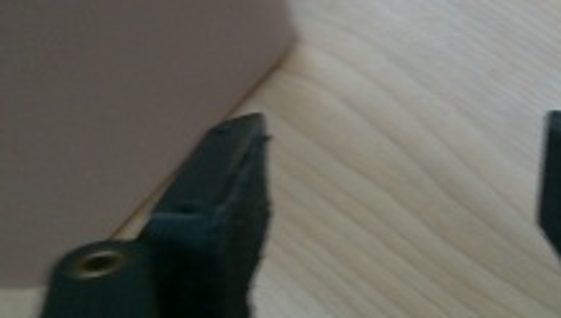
Q1. For this image, determine the depth of the spot at pixel x=480, y=101. Answer in a sentence.
A1. From the lens, the spot at pixel x=480, y=101 is about 0.199 m away.

Q2. How far does the camera sit from the spot at pixel x=242, y=44? Tell me briefly.
A2. The depth of the spot at pixel x=242, y=44 is 0.193 m.

Q3. Taking depth into account, what's the distance between the spot at pixel x=480, y=101 and the spot at pixel x=521, y=52? Answer in a sentence.
A3. A straight line from the spot at pixel x=480, y=101 to the spot at pixel x=521, y=52 would be 0.025 m long.

